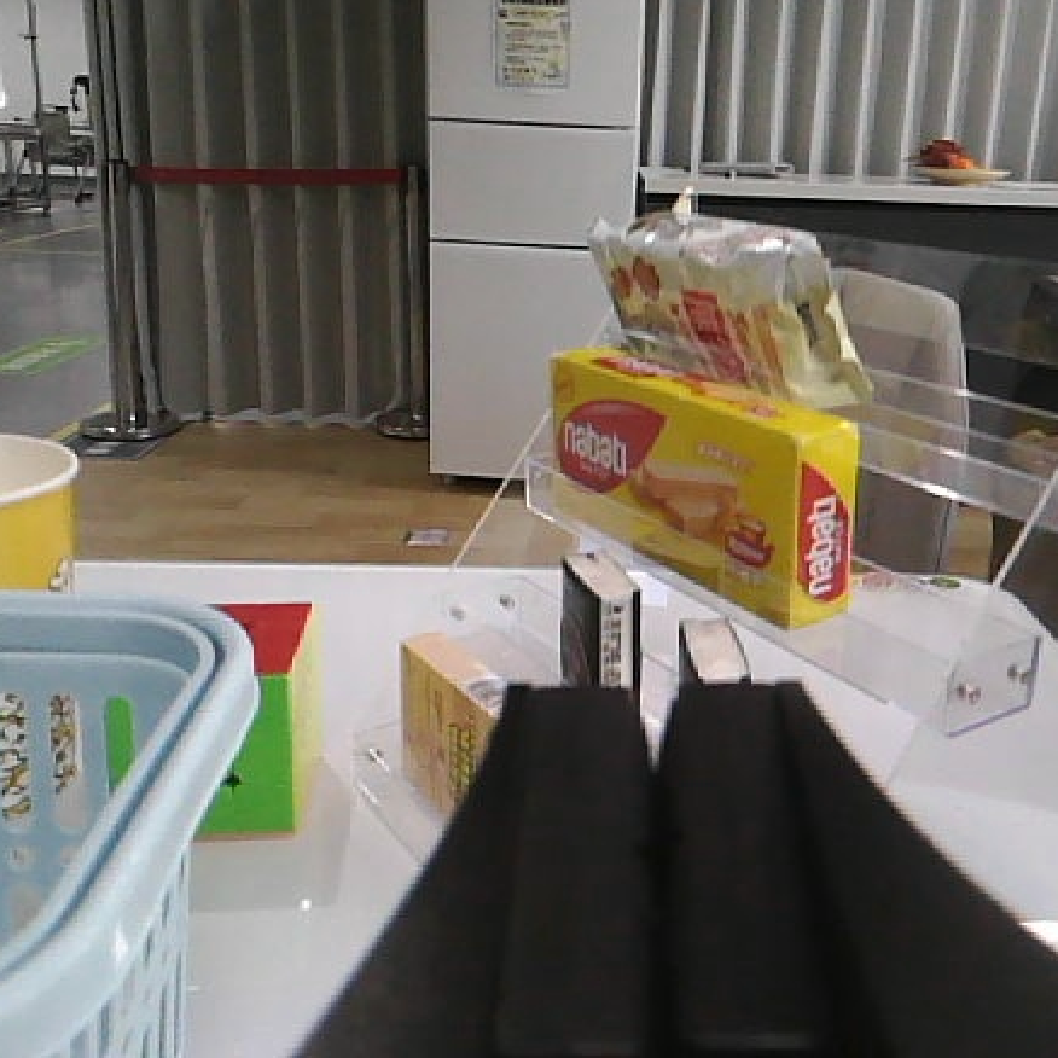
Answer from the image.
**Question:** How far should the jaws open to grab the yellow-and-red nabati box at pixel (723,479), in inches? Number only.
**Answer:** 3.7

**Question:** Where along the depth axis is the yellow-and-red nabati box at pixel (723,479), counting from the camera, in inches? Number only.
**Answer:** 21.4

